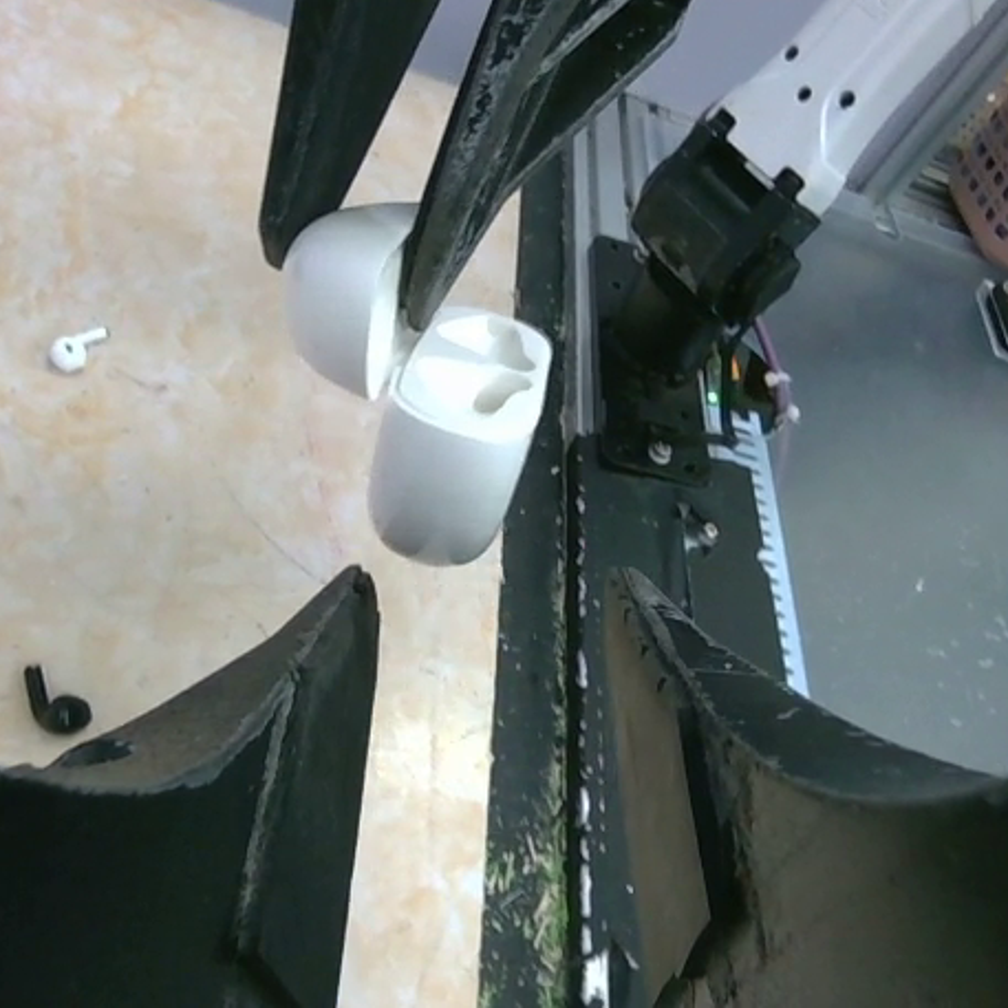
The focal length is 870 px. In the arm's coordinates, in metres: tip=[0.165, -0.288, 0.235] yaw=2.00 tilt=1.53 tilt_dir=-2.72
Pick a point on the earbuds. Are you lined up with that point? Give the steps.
Earbuds: at (73, 349)
Where the gripper would land if it went straight down: (330, 882)
Gap right in the image ≈ -0.150 m
Gap up in the image ≈ 0.215 m
Image right, in the arm's axes = (cos(yaw), sin(yaw)) = (cos(2.00), sin(2.00)) = (-0.416, 0.909)
Image up, in the arm's axes = (-sin(yaw), cos(yaw)) = (-0.909, -0.416)
Move = gap right * image right + gap up * image up = -0.150 * (-0.416, 0.909) + 0.215 * (-0.909, -0.416) = (-0.133, -0.226) m
Goal = tip + move = (0.165, -0.288) + (-0.133, -0.226) = (0.032, -0.514) m
Distance to move = sqrt((-0.133)^2 + (-0.226)^2) = 0.262 m
Lined up (within 0.02 m)? 0.262 >= 0.02, so no
